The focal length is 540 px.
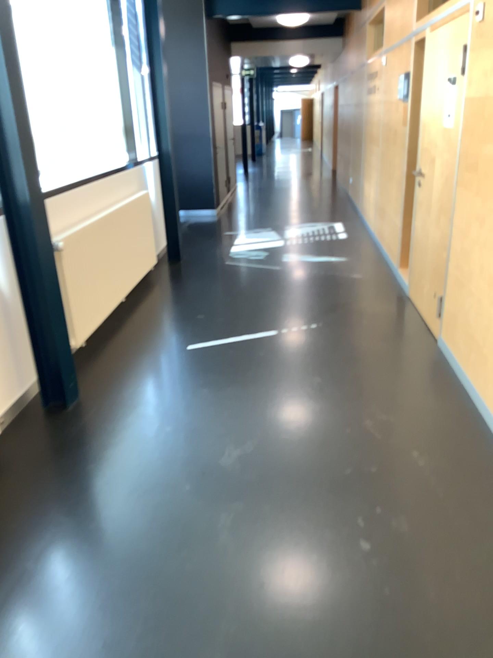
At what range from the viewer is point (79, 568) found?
6.53 feet

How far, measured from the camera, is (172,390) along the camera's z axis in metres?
3.26

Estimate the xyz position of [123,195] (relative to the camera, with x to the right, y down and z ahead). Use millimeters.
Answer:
(-1110, -1148, 4914)

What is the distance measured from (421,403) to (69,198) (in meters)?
2.75

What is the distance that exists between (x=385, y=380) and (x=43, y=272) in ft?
6.73

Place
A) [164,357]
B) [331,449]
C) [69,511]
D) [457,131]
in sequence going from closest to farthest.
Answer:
1. [69,511]
2. [331,449]
3. [457,131]
4. [164,357]

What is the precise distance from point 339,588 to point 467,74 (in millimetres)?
2744

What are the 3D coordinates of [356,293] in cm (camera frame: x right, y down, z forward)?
(98, -25, 477)

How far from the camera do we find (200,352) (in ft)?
12.4

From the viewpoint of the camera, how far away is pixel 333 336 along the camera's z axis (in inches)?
154

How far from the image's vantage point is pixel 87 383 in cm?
338

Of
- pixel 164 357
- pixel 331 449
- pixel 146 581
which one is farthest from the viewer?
pixel 164 357

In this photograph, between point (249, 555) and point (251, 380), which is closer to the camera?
point (249, 555)

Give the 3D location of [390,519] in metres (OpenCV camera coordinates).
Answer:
(0.58, 0.79, 2.17)

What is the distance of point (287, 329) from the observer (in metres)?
4.09

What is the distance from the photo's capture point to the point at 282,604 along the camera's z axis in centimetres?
181

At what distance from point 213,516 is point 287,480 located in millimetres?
391

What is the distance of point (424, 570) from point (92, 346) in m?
2.73

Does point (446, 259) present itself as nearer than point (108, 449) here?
No

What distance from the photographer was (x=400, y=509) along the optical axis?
7.31 feet

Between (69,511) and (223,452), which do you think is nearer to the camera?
(69,511)

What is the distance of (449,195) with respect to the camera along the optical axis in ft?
11.1

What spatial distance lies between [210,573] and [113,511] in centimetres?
55
